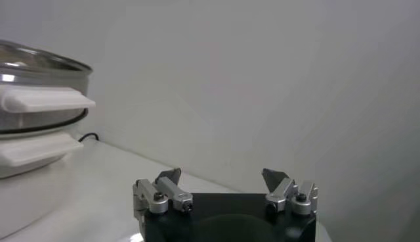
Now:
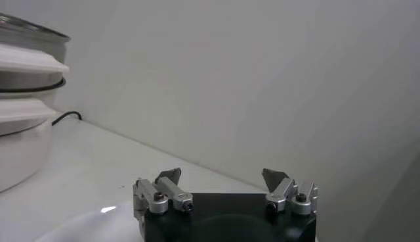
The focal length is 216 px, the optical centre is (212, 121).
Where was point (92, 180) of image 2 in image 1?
[114, 205]
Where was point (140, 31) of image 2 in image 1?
[154, 53]
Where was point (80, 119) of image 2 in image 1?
[97, 140]
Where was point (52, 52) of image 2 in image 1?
[77, 86]
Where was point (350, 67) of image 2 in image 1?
[367, 81]
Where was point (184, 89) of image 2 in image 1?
[199, 108]
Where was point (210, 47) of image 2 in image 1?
[224, 66]
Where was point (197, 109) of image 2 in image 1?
[213, 127]
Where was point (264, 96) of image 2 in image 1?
[279, 113]
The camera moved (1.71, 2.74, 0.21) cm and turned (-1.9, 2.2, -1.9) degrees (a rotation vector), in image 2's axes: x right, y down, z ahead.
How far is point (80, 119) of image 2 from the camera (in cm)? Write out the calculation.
In image 1: (97, 140)
Lens distortion: small
With the camera's turn undone = (97, 140) rotated by (1.9, -2.2, 1.9) degrees = (86, 129)
Parallax in y = 129 - 119 = 10 px
Pixels from centre = 129 - 121 = 8 px
Depth = (focal length * move down - pixels from centre * move ahead) / parallax = (216 * 2.74 - 8 * 0.21) / 10 = (591.84 - 1.68) / 10 = 590.16 / 10 = 59.0 cm
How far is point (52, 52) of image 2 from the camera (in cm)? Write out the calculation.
In image 1: (77, 86)
Lens distortion: small
With the camera's turn undone = (77, 86) rotated by (1.9, -2.2, 1.9) degrees = (66, 73)
Parallax in y = 73 - 52 = 21 px
Pixels from centre = 73 - 121 = -48 px
Depth = (focal length * move down - pixels from centre * move ahead) / parallax = (216 * 2.74 - (-48) * 0.21) / 21 = (591.84 - (-10.08)) / 21 = 601.92 / 21 = 28.7 cm
